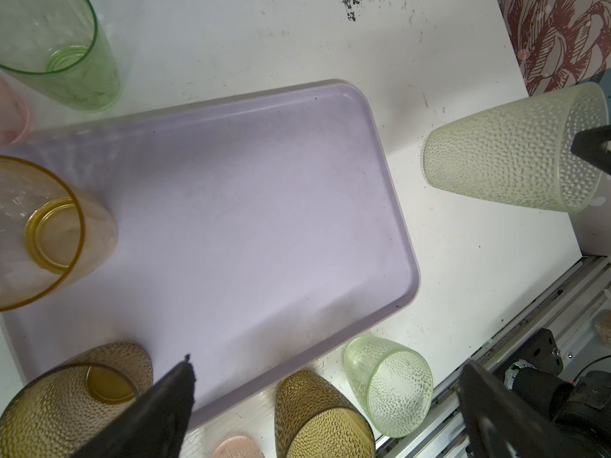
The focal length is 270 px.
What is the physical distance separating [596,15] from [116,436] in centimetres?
65.7

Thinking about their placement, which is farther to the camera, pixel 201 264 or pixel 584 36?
pixel 584 36

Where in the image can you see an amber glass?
(15, 232)

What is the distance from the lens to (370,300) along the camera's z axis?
12.78 inches

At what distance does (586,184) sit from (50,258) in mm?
420

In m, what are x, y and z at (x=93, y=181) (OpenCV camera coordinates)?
(-0.189, -0.040, 0.256)

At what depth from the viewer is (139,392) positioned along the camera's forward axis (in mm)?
193

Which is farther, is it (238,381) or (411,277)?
(411,277)

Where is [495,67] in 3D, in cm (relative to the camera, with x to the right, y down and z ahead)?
(30.8, -24.5, 40.4)

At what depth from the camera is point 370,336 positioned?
1.008 feet

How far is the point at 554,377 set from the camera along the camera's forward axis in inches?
13.15

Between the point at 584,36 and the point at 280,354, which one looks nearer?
the point at 280,354

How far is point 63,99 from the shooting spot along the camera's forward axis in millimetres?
226

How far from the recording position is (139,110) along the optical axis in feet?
0.888

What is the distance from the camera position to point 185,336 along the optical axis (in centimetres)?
27.1

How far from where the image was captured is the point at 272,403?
0.964ft

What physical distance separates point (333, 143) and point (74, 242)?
266 mm

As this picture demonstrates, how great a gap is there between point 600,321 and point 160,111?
2.370 feet
